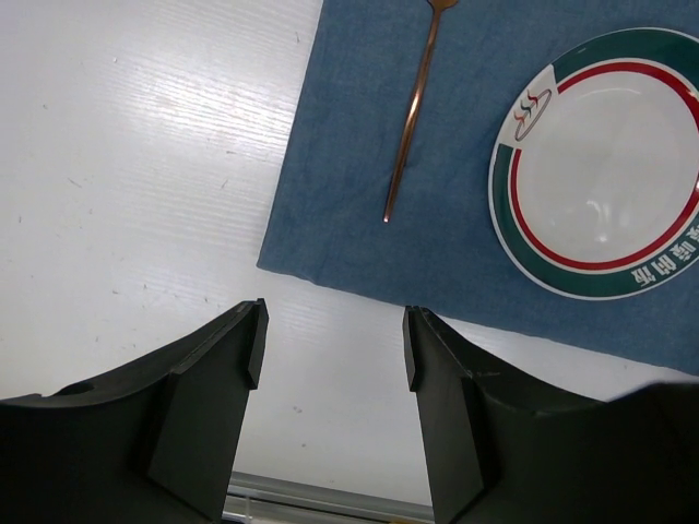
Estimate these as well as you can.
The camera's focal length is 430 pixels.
| camera distance the spot at pixel <60, 352> minus the spot at pixel <649, 61> | 0.067 meters |
| straight-line distance the spot at pixel <60, 352> to the spot at pixel <14, 142> | 0.177 meters |
| the spot at pixel <697, 197> camera depth | 0.339 meters |
| distance from camera to the spot at pixel <251, 25> | 0.303 meters |
| the spot at pixel <210, 66> z-depth | 0.310 meters |
| distance camera to the spot at pixel <14, 142> | 0.322 meters |
